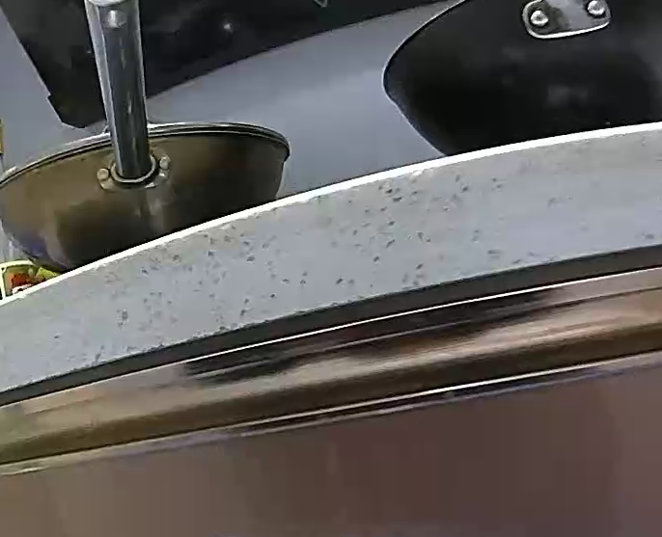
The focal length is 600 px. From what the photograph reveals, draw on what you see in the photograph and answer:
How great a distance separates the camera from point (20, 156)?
96.9 centimetres

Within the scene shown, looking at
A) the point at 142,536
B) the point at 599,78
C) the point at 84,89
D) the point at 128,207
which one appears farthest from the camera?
the point at 84,89

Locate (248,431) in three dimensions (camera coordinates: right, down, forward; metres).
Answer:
(-0.033, 0.065, 0.230)

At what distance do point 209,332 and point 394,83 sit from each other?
1.159ft

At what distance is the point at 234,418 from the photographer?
231 millimetres

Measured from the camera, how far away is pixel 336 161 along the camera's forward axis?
0.821 m

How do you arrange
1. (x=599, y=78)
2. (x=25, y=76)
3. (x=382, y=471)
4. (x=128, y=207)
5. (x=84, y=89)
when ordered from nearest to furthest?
(x=382, y=471) → (x=599, y=78) → (x=128, y=207) → (x=84, y=89) → (x=25, y=76)

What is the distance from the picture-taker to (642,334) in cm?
19.6

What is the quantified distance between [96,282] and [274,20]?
660 millimetres

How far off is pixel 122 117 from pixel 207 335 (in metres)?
0.242

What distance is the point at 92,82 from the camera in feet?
2.762

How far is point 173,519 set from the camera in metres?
0.237

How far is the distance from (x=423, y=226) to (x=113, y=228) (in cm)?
39.6

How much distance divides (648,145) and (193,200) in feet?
1.357

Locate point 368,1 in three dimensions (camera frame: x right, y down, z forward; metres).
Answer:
(0.052, -0.379, 0.774)

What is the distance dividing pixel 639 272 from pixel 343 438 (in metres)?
0.129

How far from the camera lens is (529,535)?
0.202 m

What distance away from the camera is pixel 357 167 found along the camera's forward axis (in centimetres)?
81.3

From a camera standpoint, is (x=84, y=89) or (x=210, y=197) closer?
(x=210, y=197)

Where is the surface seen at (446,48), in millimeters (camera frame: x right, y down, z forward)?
(87, -172, 431)

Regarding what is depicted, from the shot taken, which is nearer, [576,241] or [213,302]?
[576,241]

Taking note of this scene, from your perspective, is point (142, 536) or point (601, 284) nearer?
point (601, 284)

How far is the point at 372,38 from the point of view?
2.671 ft
